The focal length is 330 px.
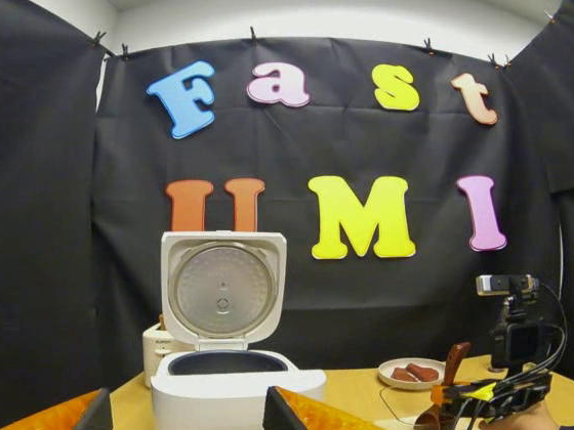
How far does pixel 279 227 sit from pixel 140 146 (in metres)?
0.602

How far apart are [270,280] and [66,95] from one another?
987mm

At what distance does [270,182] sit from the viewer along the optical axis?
111.6cm

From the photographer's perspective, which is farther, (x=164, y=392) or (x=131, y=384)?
(x=131, y=384)

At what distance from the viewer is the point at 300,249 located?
3.518 feet

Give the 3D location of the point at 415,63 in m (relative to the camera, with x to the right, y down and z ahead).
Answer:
(0.624, -0.764, 1.245)

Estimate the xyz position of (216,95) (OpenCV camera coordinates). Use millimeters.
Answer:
(-239, -524, 1158)

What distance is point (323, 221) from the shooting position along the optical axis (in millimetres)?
1101

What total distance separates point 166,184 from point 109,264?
0.379 metres

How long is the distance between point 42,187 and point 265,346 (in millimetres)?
918

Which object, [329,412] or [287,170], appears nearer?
[329,412]

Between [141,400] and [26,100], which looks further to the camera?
[26,100]

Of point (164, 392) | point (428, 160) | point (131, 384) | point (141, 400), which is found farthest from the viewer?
point (428, 160)

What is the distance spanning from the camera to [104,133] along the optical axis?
105.9 centimetres

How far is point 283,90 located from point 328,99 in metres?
0.174

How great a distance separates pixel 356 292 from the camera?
1.041m

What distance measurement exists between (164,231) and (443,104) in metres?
1.254

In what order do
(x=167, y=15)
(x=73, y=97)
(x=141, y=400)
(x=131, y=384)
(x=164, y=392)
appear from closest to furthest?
(x=164, y=392) → (x=141, y=400) → (x=131, y=384) → (x=73, y=97) → (x=167, y=15)

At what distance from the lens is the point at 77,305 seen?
2.831 feet

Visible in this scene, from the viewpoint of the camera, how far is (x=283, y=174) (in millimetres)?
1126

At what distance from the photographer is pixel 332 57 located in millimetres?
1223

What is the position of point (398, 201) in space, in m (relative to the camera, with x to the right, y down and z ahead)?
(0.402, -0.063, 1.128)

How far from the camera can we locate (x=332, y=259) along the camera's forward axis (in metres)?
1.071
